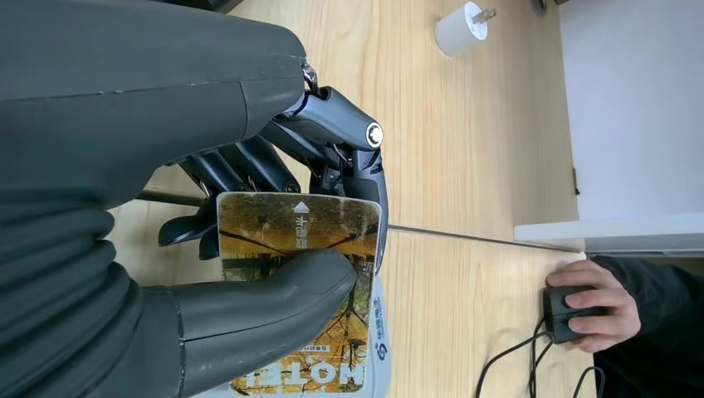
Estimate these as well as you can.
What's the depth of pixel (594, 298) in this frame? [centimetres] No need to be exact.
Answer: 39 cm
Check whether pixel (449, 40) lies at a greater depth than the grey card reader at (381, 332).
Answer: Yep
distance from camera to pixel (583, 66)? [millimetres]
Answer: 567 mm
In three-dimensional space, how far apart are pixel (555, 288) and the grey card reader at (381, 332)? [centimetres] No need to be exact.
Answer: 29 cm
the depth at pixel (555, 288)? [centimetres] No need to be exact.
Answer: 41 cm
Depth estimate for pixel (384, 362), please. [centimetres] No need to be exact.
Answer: 23 cm
